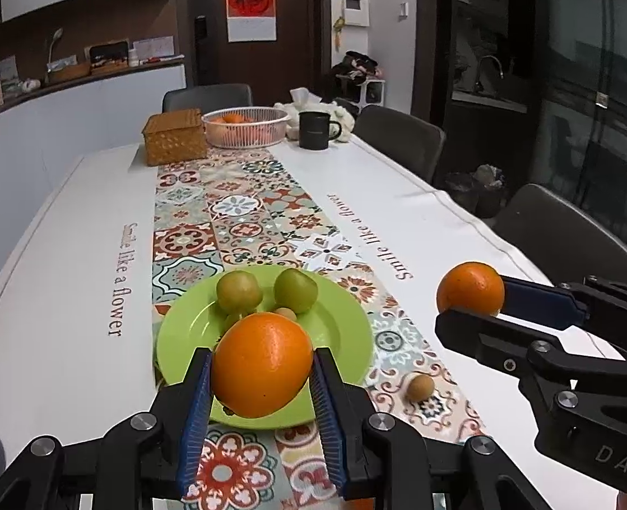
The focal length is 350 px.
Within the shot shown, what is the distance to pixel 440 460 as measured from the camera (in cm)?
6.9

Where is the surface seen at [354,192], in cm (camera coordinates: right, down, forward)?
(8.6, -12.7, 69.1)

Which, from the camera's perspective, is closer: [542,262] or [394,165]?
[542,262]

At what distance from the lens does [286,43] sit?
2090 mm

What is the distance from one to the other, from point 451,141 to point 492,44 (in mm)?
1301

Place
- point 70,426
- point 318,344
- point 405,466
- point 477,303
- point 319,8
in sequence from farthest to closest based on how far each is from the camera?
point 319,8 → point 318,344 → point 70,426 → point 477,303 → point 405,466

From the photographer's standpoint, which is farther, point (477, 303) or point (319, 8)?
point (319, 8)

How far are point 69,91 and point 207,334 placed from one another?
181.7 cm

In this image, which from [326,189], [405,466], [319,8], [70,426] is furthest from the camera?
[319,8]

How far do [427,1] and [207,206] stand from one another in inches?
70.64

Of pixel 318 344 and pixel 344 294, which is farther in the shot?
pixel 344 294

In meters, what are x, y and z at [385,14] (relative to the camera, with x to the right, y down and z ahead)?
(0.527, -1.541, 1.802)

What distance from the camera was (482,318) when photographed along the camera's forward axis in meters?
0.12

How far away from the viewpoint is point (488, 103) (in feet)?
6.58

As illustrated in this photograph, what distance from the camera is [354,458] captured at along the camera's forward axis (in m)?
0.07

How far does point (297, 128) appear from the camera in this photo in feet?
3.15

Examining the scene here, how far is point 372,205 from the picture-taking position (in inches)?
25.23

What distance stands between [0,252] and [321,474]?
56.39 inches

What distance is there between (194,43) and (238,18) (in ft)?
1.17

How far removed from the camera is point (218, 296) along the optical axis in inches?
13.90

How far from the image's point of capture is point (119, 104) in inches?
59.78

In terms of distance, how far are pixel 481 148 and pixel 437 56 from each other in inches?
30.78

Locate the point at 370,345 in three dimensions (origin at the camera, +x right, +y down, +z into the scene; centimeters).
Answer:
(5.8, 8.8, 33.2)
